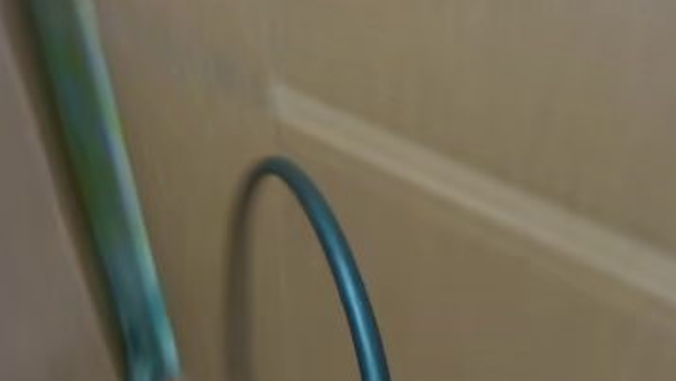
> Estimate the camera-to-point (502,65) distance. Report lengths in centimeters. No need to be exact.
29
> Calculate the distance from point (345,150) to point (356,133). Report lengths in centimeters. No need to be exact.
2
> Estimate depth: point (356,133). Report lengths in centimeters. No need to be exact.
38
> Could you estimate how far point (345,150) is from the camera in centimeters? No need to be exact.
39
